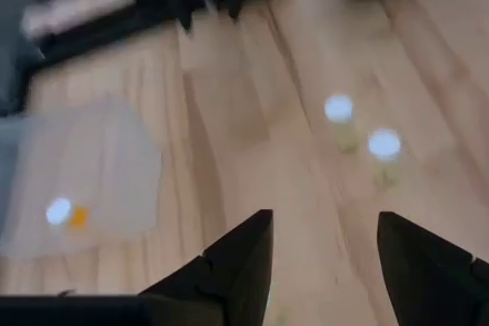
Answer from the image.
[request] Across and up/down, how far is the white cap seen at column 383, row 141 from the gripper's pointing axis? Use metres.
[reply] The gripper should go 0.061 metres to the right and 0.028 metres down.
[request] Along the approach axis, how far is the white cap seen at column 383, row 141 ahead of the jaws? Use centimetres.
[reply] 19.9 centimetres.
